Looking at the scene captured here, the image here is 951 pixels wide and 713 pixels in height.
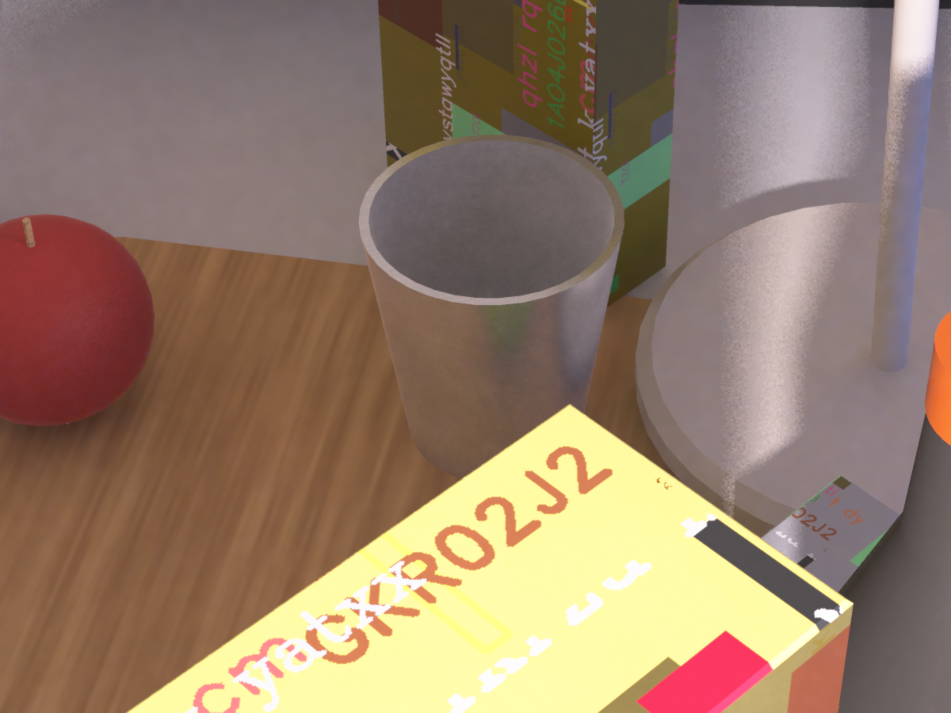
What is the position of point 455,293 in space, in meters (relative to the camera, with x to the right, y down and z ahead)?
(-0.007, -0.021, 0.764)

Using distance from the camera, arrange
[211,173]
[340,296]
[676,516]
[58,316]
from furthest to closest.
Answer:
[211,173] → [340,296] → [58,316] → [676,516]

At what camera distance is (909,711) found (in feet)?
1.617

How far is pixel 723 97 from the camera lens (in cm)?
89.4

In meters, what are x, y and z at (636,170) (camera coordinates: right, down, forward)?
(0.054, -0.062, 0.775)

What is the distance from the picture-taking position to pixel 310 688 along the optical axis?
12.13 inches

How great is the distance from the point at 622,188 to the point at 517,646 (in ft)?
1.553

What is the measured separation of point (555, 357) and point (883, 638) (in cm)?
22.8

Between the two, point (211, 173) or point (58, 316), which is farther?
point (211, 173)

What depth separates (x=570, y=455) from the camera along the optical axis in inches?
13.32

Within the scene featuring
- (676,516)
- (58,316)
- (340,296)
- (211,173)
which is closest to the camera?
(676,516)

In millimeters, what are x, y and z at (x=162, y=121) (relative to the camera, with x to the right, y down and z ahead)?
(-119, -90, 889)

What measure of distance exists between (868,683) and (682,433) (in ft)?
0.797

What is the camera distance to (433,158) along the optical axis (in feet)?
2.402

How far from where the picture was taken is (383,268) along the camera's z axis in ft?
2.265

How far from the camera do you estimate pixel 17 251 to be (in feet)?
2.410

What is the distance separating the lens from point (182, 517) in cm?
73.8

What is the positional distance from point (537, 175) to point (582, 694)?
1.453ft

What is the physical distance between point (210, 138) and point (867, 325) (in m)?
0.265

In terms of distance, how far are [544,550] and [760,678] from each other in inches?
1.42

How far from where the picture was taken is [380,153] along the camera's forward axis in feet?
2.863

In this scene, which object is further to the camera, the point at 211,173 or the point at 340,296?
the point at 211,173

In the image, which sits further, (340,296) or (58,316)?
(340,296)
